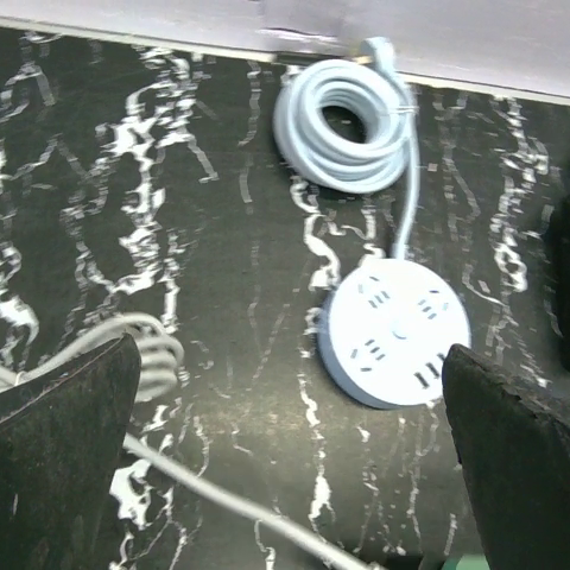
Q1. Suppose a hand presses on the camera-view right side of the round white socket and shoves it sideways; will the round white socket go toward the gripper or away from the gripper?
A1. toward the gripper

Q2. If the gripper shifted slightly right, as seen from its camera, would its distance to the round white socket become larger or smaller?
A2. smaller

